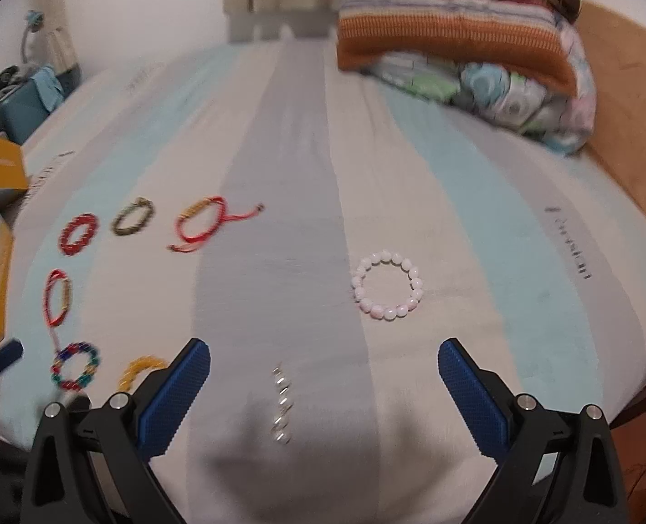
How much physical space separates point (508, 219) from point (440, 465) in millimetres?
325

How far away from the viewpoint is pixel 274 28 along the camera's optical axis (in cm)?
83.9

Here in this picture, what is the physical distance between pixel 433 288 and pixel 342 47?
29.01 inches

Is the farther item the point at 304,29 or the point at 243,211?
the point at 304,29

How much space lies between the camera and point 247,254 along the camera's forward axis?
274 mm

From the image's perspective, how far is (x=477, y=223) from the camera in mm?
322

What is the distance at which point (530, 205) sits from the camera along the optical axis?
0.357 m

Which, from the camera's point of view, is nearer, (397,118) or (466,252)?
(466,252)

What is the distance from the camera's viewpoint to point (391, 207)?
1.076ft

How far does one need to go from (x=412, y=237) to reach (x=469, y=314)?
0.105 meters

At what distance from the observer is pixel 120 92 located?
2.138ft

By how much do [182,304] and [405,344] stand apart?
206 mm

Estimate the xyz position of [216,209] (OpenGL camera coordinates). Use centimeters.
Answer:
(-12.5, 6.2, -30.8)

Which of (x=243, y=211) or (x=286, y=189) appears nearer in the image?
(x=243, y=211)

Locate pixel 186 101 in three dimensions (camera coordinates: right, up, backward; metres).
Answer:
(-0.339, 0.397, -0.550)

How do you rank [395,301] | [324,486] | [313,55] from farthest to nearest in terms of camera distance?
[313,55]
[395,301]
[324,486]

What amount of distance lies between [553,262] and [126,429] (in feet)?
1.438

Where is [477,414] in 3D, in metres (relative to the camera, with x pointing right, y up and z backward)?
(0.049, -0.049, -0.071)

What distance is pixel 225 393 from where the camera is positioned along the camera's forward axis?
0.196 metres

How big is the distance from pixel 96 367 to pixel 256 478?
0.181m

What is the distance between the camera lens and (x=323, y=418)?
0.625ft

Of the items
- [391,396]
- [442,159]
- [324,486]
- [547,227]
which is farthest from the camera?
[442,159]

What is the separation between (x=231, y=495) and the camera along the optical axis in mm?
147
